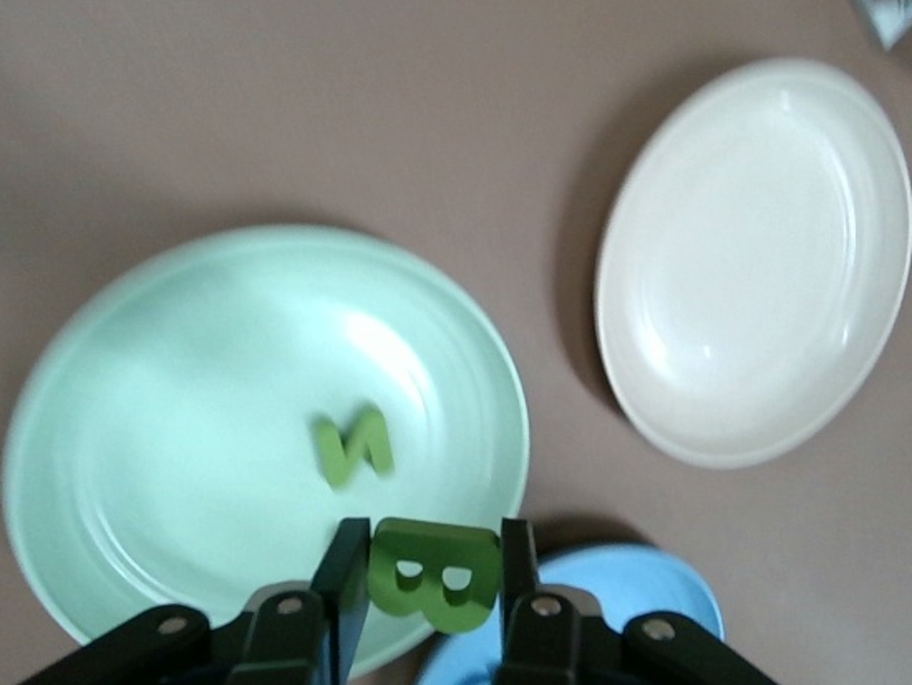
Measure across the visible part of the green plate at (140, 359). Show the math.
True span ≈ 18.6 cm
Opposite edges: (2, 503), (496, 333)
Span in the image = √((496 − 2)² + (503 − 333)²) = 522 px
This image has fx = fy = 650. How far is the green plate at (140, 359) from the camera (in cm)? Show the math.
Distance from the camera = focal length × true span ÷ span in the image = 650 × 18.6 ÷ 522 = 23.2 cm
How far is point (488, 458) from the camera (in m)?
0.297
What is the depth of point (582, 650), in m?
0.111
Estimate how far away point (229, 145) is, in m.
0.240
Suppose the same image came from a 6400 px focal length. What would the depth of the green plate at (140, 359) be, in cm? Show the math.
Distance from the camera = focal length × true span ÷ span in the image = 6400 × 18.6 ÷ 522 = 228.0 cm
